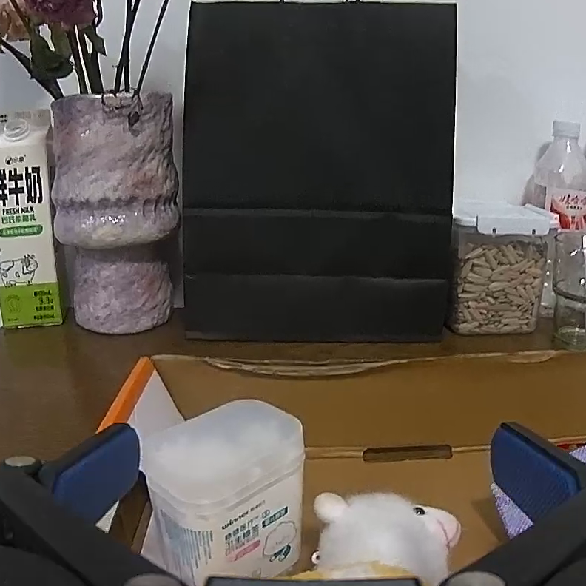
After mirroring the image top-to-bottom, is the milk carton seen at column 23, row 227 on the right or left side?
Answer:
left
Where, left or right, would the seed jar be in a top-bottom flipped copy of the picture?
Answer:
right
